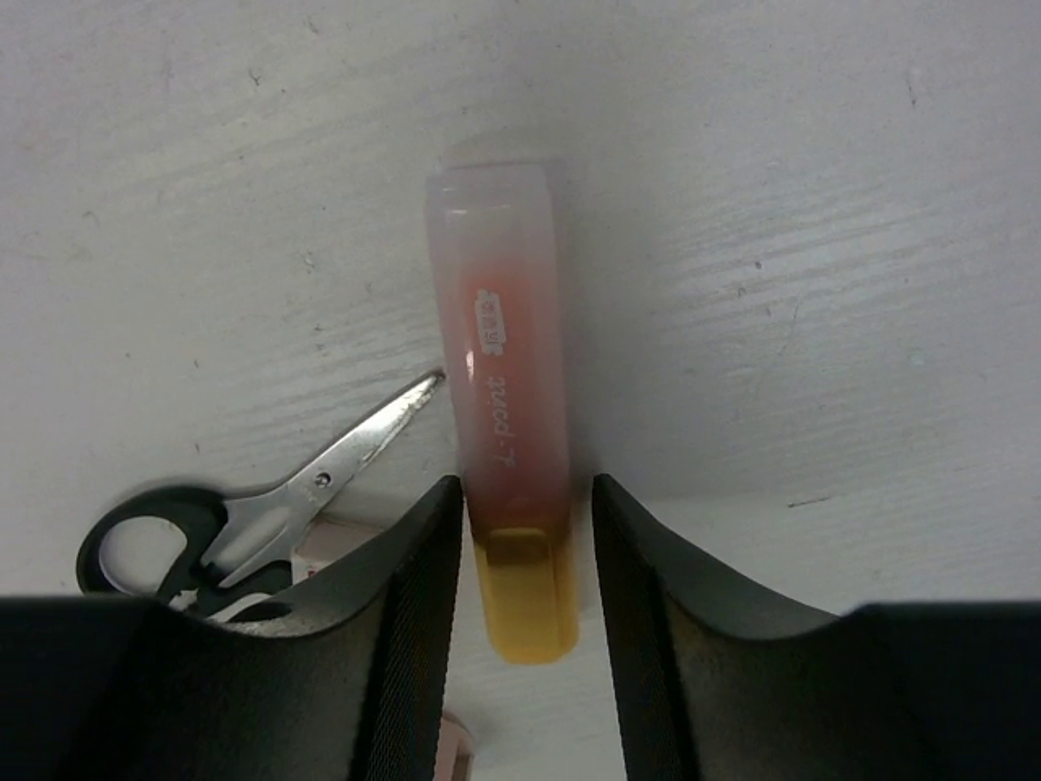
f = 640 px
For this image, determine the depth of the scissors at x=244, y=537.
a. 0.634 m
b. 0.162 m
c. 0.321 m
b

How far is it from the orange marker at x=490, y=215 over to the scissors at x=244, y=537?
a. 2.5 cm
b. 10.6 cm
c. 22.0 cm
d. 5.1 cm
b

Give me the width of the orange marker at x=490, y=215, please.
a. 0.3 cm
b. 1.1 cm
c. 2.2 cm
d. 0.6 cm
c

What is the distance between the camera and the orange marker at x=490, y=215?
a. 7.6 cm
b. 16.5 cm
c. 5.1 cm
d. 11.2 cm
d

